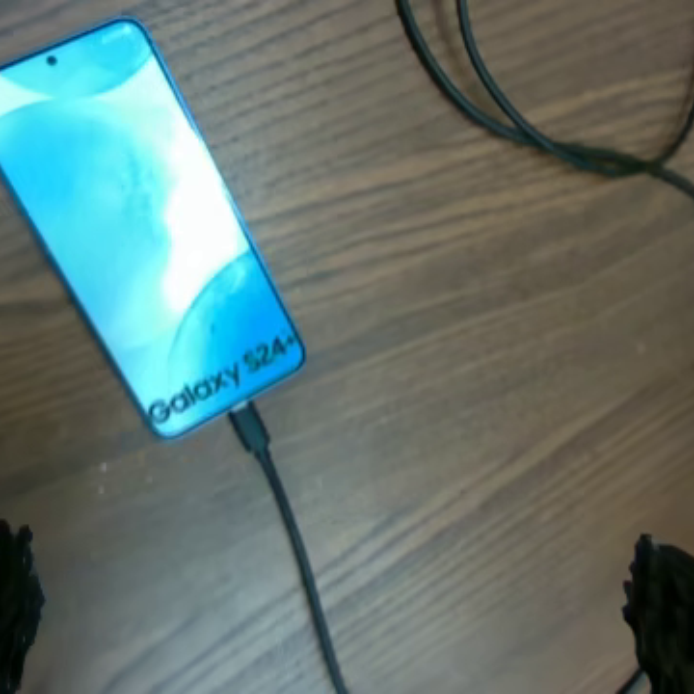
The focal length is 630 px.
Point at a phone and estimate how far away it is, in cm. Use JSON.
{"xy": [78, 116], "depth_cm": 23.8}
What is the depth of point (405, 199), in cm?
29.4
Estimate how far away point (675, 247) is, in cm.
34.8
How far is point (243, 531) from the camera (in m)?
0.292
